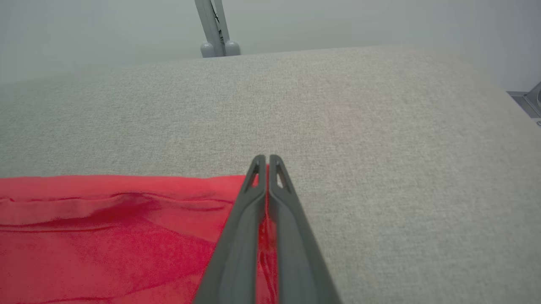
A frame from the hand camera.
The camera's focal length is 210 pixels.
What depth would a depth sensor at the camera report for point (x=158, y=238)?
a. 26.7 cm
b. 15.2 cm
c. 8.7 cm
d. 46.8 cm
b. 15.2 cm
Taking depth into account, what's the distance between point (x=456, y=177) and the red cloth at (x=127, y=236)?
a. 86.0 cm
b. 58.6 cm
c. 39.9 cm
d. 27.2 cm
d. 27.2 cm
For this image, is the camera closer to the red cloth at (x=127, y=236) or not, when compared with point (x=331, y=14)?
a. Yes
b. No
a. Yes
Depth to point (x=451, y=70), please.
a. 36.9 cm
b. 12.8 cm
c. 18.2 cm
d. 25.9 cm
d. 25.9 cm
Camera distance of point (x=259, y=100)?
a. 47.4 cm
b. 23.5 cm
b. 23.5 cm
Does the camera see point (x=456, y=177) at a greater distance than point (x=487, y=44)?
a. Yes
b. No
b. No
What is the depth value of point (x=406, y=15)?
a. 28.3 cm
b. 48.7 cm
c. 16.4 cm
b. 48.7 cm
